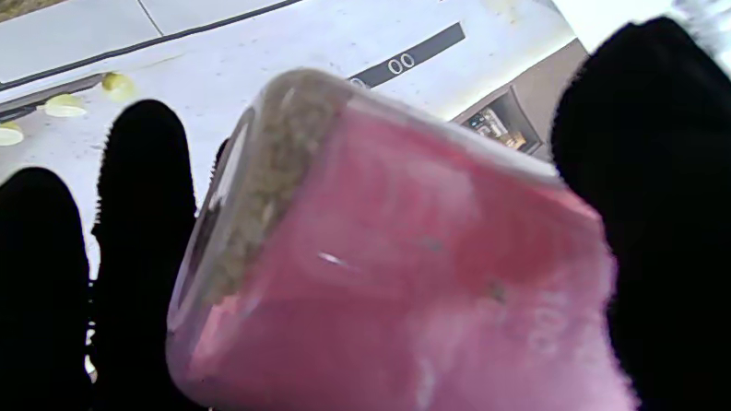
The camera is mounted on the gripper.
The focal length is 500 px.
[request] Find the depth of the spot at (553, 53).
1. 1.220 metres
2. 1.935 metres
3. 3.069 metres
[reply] 1.
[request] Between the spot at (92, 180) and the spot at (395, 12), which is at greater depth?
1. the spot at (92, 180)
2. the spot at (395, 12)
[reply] 2.
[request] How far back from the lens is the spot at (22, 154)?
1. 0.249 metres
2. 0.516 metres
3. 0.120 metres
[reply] 2.
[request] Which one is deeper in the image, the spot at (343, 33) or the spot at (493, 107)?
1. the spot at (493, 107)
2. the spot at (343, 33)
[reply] 1.
